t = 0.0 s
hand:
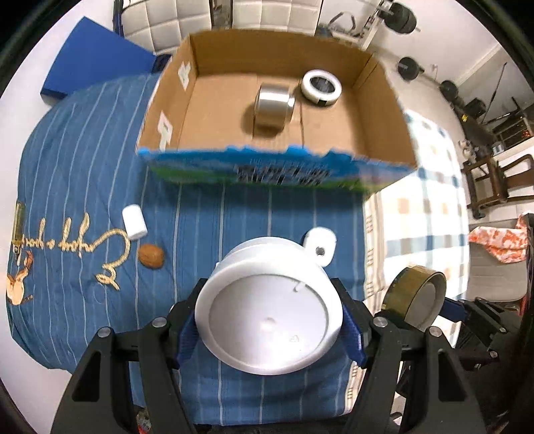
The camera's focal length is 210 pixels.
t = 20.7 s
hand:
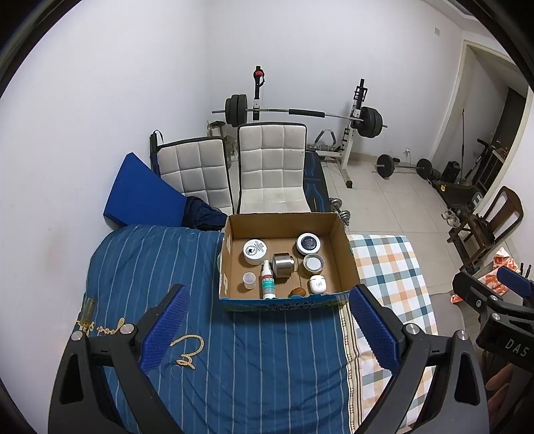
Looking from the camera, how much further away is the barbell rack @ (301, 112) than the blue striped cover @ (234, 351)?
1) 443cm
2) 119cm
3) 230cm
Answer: 2) 119cm
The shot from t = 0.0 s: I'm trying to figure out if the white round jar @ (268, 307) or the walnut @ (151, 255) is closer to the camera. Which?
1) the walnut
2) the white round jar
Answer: 2) the white round jar
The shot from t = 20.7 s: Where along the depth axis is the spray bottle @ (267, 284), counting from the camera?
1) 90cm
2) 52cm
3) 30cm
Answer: 2) 52cm
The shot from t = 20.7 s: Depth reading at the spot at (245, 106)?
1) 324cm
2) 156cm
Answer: 2) 156cm
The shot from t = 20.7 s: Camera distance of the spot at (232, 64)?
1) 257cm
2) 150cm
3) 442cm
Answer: 2) 150cm
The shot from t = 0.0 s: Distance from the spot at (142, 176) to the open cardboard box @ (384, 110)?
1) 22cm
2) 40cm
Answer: 2) 40cm
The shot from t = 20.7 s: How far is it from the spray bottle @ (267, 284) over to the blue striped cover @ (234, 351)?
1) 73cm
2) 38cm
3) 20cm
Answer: 3) 20cm
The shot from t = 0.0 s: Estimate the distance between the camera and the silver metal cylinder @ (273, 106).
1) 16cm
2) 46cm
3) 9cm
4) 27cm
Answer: 4) 27cm
